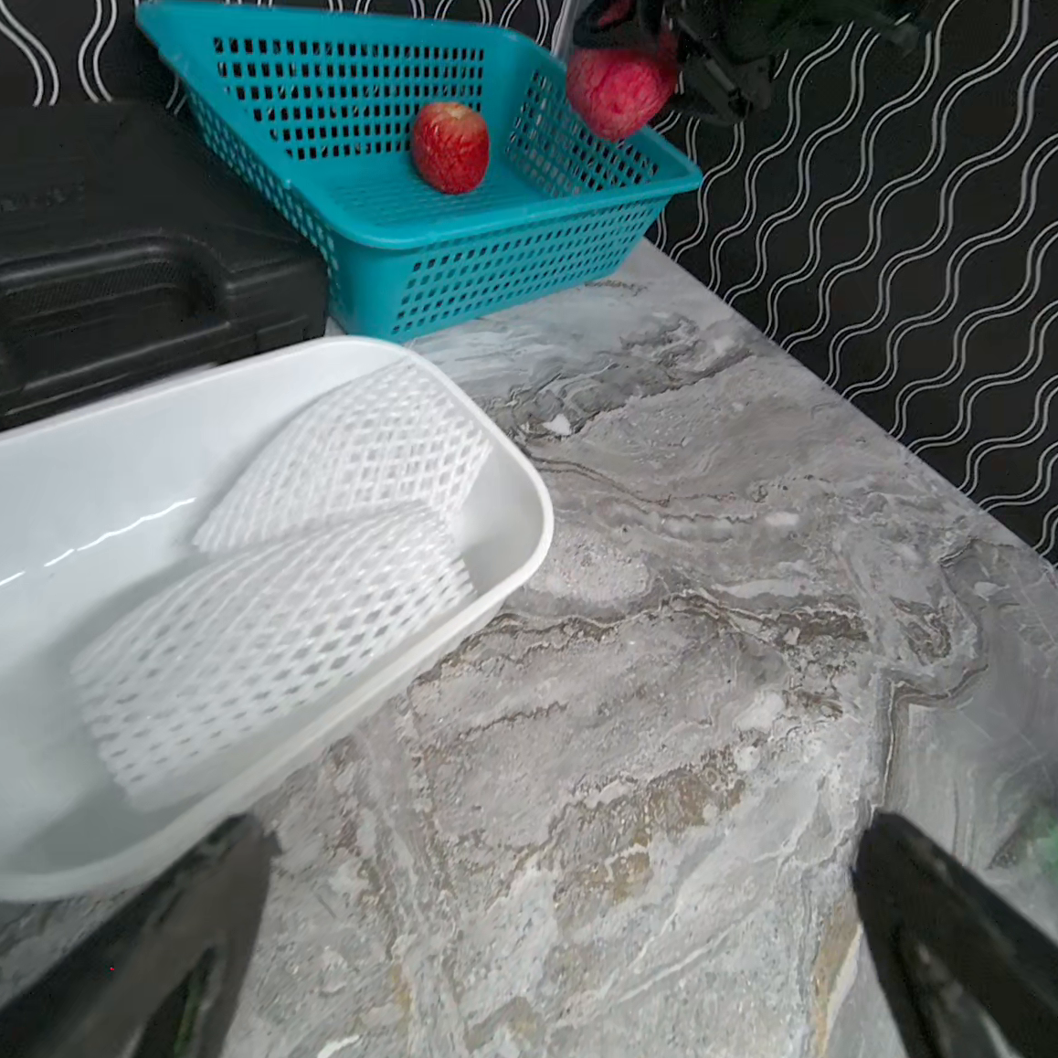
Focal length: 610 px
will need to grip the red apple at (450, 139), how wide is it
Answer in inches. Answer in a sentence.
The breadth of the red apple at (450, 139) is about 2.7in.

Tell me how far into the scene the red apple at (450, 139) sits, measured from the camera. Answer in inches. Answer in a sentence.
The red apple at (450, 139) is at a depth of 20.9in.

